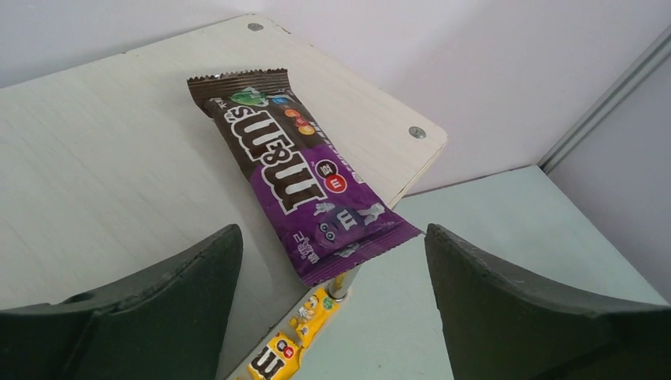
[request] Along the viewing direction, how far away is the candy bag located at (301, 170)? Roughly is fine.
[reply] 0.17 m
[request] camera to pixel (483, 109) distance pls
Roughly is fine.
[reply] 0.55 m
[request] Estimate the distance from the camera to pixel (429, 91). Roughly is fine.
[reply] 0.46 m
[request] Can you tell how far pixel (512, 67) is from the camera? Roughly is fine.
[reply] 0.50 m
[request] closest to cam between pixel (188, 93) and pixel (15, 244)?
[reply] pixel (15, 244)
[request] Say which is nearer to the lens: pixel (54, 34) or pixel (74, 241).
[reply] pixel (74, 241)
[request] What is the distance between the candy bag located at (301, 170) and pixel (429, 91), measured point to point? Roughly is fine.
[reply] 0.35 m
